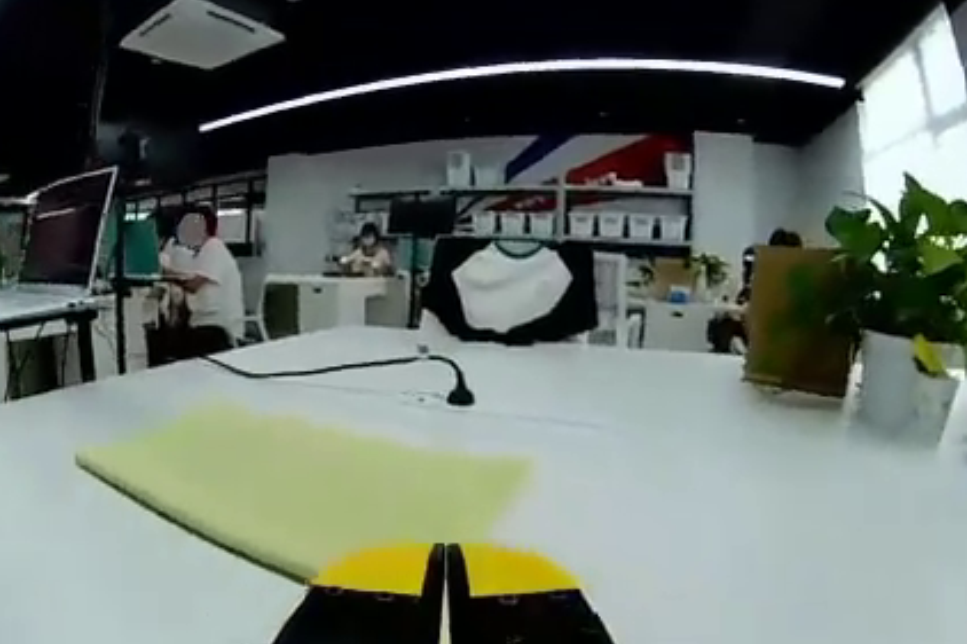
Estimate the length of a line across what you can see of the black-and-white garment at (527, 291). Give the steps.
Physical span: about 45.2 cm
Endpoints: (427, 287), (594, 295)
Span in the image = sqrt((594 - 427)^2 + (295 - 287)^2) = 167 px
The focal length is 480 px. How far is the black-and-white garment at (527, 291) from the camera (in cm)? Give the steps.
Depth = focal length * physical span / span in the image = 480 * 45.2 / 167 = 129.9 cm
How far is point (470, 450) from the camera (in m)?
0.481
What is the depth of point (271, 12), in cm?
281.4
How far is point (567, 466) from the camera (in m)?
0.441
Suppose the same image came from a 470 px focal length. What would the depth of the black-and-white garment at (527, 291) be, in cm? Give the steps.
Depth = focal length * physical span / span in the image = 470 * 45.2 / 167 = 127.2 cm
